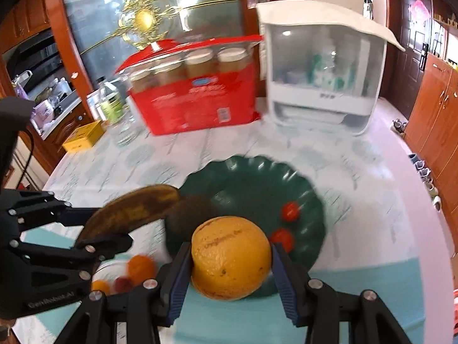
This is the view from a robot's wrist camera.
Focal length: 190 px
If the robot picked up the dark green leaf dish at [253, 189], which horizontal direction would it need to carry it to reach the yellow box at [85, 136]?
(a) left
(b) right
a

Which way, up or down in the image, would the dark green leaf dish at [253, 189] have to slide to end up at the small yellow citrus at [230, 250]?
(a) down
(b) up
a

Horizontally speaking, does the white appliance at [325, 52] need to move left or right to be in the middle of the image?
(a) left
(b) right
a

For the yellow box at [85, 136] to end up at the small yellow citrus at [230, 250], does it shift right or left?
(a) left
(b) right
b

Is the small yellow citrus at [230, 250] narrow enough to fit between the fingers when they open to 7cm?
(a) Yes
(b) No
a

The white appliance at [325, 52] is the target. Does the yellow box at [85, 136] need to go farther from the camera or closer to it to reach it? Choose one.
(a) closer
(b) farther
a

